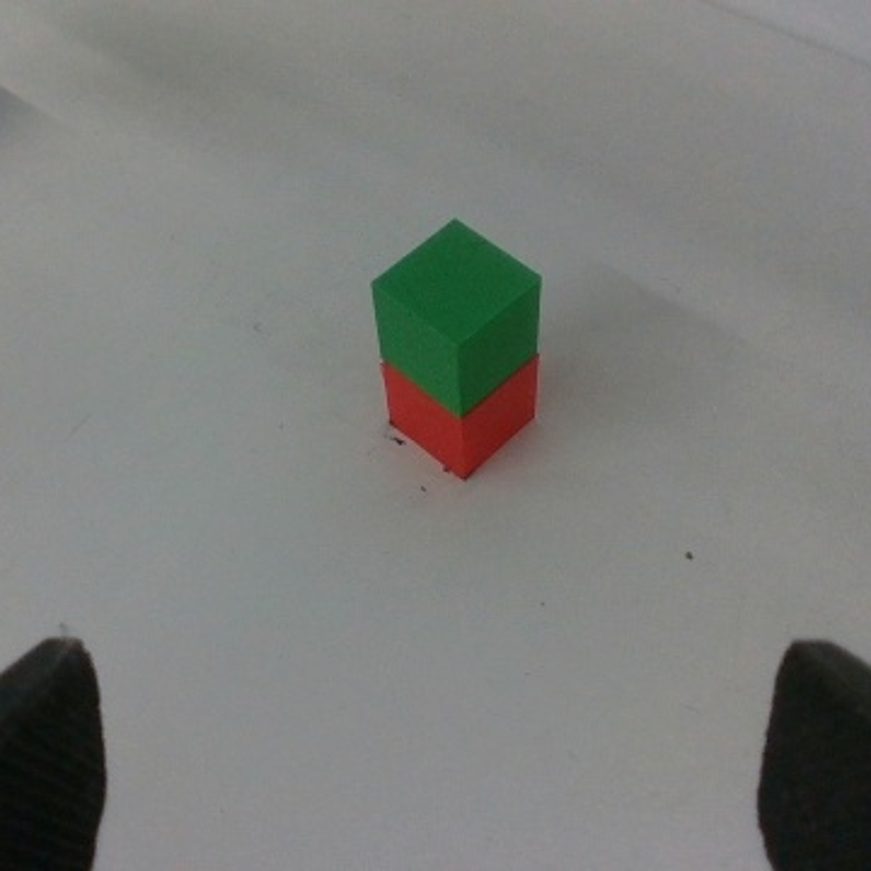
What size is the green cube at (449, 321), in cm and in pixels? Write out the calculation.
Actual size: about 6.8 cm
Endpoints: (396, 367), (518, 264)
Apparent size = sqrt((518 - 396)^2 + (367 - 264)^2) = 160 px
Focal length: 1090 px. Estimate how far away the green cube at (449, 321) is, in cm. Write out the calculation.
Depth = focal length * actual size / apparent size = 1090 * 6.8 / 160 = 46.3 cm
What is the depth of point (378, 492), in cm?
50.6
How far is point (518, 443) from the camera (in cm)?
51.3
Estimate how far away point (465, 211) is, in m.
0.594
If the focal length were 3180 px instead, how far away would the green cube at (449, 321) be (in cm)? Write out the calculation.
Depth = focal length * actual size / apparent size = 3180 * 6.8 / 160 = 135.2 cm
